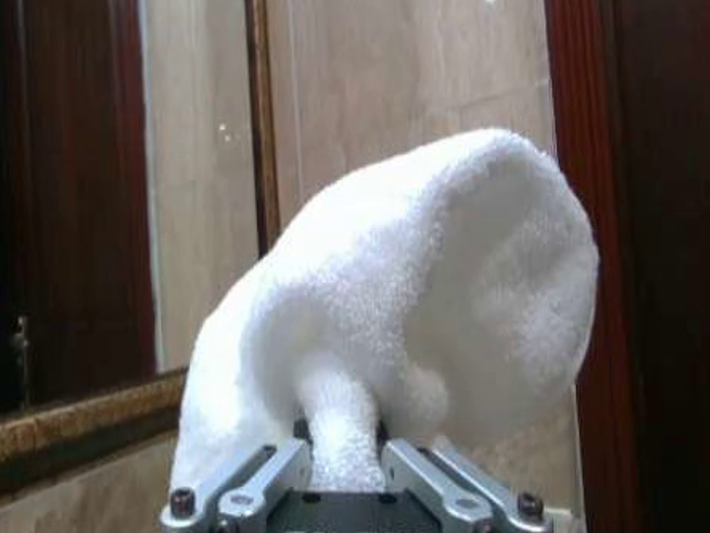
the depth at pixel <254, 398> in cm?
21.2 cm
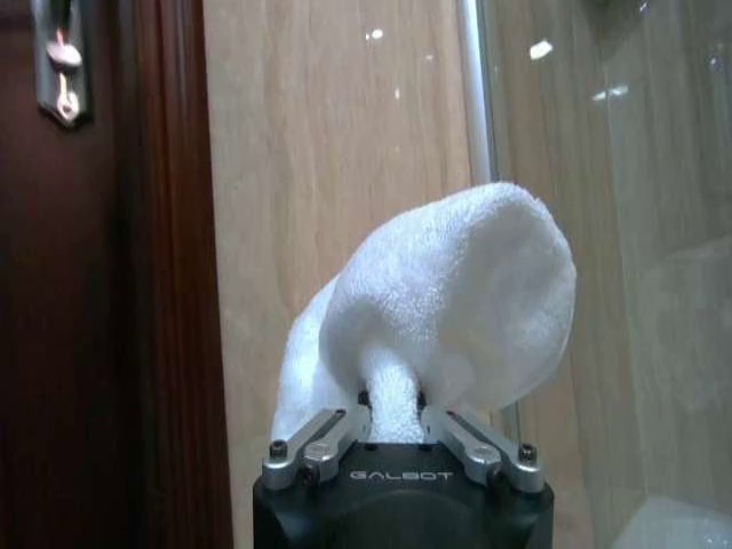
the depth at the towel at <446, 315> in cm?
19.6 cm
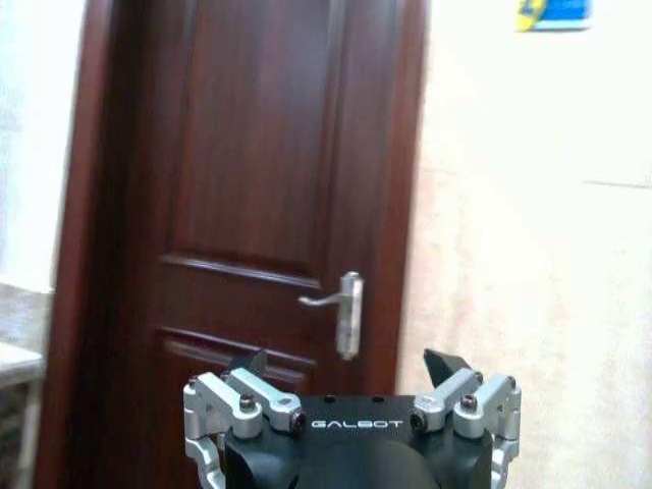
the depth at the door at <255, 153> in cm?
82.7 cm
